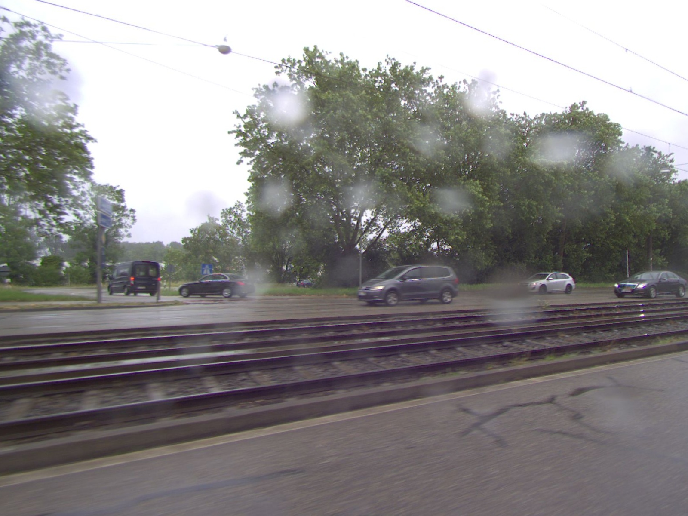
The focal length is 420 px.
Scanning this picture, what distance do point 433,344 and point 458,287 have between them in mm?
11451

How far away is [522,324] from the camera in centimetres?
1008

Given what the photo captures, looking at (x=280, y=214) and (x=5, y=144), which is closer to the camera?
(x=5, y=144)

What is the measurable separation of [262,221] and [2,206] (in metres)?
14.5

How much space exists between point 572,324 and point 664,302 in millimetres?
10994

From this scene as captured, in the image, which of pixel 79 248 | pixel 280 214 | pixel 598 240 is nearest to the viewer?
pixel 280 214

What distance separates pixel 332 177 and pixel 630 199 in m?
35.8

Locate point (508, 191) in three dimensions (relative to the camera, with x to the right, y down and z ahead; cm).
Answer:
(1605, -620, 4045)

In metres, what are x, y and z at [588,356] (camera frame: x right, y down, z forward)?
(3.76, 1.46, 6.30)

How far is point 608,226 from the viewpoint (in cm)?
4187

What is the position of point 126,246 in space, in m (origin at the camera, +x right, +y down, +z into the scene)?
(-32.13, -1.69, 64.89)

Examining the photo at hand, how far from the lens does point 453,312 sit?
13.2 meters

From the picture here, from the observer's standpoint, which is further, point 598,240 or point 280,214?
point 598,240

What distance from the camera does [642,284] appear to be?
74.8ft

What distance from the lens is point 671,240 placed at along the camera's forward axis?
53.4 m

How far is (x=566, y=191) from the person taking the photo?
117 feet

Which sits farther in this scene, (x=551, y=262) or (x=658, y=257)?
(x=658, y=257)

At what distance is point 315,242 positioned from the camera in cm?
3568

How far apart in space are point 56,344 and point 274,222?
84.8 feet

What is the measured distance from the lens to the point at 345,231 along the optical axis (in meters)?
36.0

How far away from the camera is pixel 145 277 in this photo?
3057cm

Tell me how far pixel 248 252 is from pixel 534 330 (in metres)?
73.6

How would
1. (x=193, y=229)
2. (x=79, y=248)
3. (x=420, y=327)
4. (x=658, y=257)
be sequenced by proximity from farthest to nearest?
(x=193, y=229) → (x=79, y=248) → (x=658, y=257) → (x=420, y=327)
